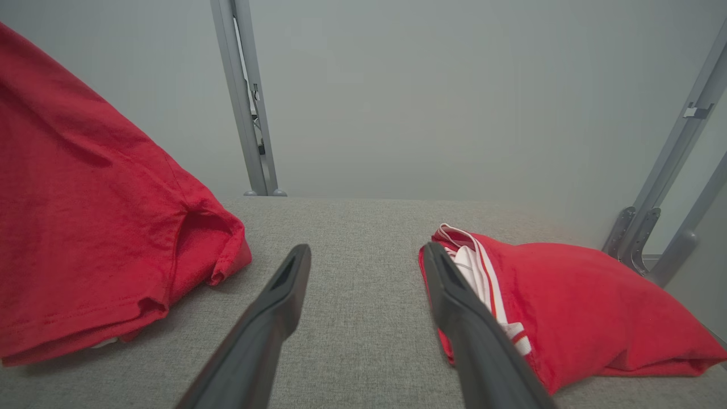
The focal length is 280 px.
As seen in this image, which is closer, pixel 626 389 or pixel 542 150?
pixel 626 389

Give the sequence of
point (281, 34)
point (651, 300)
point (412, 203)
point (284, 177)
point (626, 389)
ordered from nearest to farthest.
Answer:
point (626, 389)
point (651, 300)
point (412, 203)
point (281, 34)
point (284, 177)

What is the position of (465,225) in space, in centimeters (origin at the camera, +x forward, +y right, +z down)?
(36.4, 13.4, 2.9)

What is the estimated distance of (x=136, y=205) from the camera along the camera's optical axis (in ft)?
0.76

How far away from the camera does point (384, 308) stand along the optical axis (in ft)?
0.75

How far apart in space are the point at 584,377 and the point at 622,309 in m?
0.08

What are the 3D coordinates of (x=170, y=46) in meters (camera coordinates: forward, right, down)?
(0.598, -0.418, -0.343)

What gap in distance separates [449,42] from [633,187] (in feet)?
1.96

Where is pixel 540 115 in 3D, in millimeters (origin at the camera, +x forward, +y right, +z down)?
(629, 407, -199)

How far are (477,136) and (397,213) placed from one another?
400 millimetres

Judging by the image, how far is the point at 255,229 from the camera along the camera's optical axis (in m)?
0.33

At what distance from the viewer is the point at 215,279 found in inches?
9.48

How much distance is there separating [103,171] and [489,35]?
2.182 feet

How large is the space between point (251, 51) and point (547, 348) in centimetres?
70.6

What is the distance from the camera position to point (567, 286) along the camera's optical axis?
0.23 metres

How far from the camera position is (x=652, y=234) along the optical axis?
728mm

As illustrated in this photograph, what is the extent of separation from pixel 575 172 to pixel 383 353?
2.404 ft

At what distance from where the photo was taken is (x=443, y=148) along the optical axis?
682 mm

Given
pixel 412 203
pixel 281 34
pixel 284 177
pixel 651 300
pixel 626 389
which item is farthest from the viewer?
pixel 284 177

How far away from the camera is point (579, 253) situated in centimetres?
28.0

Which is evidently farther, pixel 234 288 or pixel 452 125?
pixel 452 125

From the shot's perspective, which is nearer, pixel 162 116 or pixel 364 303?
pixel 364 303

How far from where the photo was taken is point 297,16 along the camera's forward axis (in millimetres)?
574
